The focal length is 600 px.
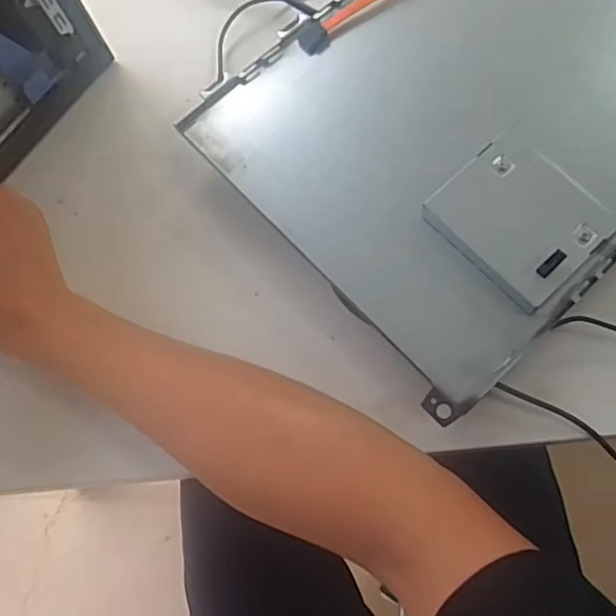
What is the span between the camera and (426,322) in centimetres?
35.2

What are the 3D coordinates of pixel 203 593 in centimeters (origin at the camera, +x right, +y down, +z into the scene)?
(-10.1, 28.1, 60.0)

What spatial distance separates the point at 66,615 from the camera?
1.07m

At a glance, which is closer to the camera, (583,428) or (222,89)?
(583,428)

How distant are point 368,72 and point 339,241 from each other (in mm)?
124

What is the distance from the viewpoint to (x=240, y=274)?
1.325 feet

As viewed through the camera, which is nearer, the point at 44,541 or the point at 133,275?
the point at 133,275

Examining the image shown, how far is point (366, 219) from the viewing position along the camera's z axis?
0.38m

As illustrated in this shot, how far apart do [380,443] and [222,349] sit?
0.14m

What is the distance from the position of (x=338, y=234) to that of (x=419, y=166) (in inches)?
2.64

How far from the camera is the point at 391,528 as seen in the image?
0.28 m

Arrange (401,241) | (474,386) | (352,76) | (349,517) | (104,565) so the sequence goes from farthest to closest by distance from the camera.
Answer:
1. (104,565)
2. (352,76)
3. (401,241)
4. (474,386)
5. (349,517)

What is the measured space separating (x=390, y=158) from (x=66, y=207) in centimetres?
23.1

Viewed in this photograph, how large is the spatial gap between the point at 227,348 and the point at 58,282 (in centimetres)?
11.1

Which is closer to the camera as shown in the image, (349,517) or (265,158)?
(349,517)

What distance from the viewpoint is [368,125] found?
0.40 meters

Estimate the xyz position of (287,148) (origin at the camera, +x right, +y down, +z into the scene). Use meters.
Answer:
(-0.013, -0.107, 0.402)

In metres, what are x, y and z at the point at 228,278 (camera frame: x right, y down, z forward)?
(-0.052, -0.019, 0.405)

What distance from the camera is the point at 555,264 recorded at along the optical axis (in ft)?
1.09

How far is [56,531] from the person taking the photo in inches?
43.46

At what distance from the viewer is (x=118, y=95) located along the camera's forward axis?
46.7 cm

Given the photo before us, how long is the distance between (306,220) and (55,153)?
0.20m

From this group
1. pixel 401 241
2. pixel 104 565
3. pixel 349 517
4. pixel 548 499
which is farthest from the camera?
pixel 104 565
